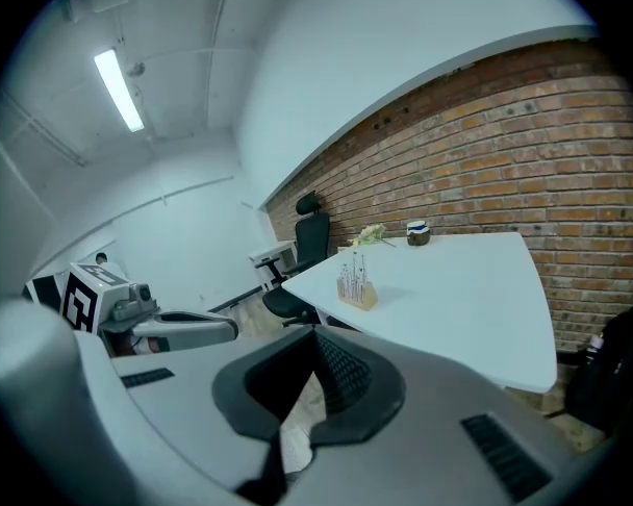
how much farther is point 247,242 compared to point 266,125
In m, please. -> 1.27
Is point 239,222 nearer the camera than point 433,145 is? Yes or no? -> No.
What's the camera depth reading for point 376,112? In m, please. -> 0.67
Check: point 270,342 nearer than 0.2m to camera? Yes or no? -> Yes.
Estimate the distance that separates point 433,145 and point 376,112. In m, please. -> 0.37
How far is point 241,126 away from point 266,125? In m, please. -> 1.07
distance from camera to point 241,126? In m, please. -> 1.95
